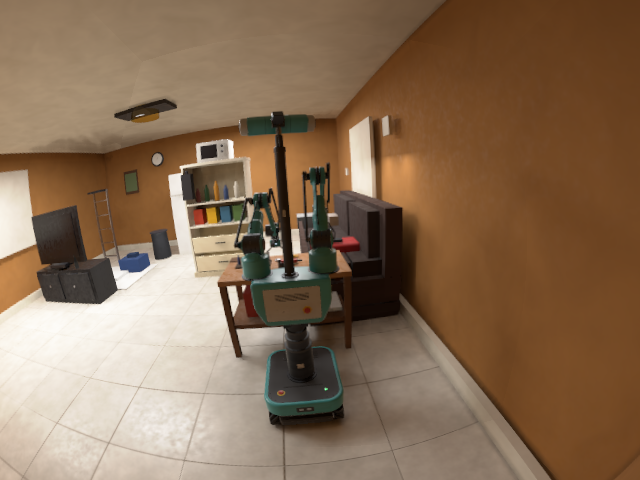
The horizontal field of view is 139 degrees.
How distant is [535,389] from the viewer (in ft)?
2.838

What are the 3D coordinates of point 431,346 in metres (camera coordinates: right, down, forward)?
(0.903, 0.862, 1.885)

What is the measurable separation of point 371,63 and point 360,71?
0.287m

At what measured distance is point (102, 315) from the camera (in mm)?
2538

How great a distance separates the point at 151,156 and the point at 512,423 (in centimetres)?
755.5

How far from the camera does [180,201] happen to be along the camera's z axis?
4814 millimetres

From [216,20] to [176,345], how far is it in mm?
2809

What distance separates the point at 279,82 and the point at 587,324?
375.9 centimetres

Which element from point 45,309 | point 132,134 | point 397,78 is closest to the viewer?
point 397,78

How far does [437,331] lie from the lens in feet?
6.539

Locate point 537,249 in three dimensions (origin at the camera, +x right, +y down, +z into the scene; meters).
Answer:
(1.028, 0.045, 0.949)

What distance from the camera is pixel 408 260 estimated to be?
257.0cm

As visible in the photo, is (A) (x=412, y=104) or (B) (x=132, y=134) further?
(B) (x=132, y=134)

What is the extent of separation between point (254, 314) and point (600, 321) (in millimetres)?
2230

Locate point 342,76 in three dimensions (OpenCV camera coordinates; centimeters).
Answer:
(28.9, -209.8, 292.8)

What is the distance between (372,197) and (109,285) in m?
4.066

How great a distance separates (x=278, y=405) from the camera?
1267 mm

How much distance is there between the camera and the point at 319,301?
4.253 feet

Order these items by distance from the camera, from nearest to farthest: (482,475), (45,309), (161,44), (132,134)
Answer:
(482,475) < (161,44) < (45,309) < (132,134)

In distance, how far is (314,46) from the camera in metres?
2.039

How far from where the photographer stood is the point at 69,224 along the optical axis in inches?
100.03

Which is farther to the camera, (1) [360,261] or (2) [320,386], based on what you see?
(1) [360,261]
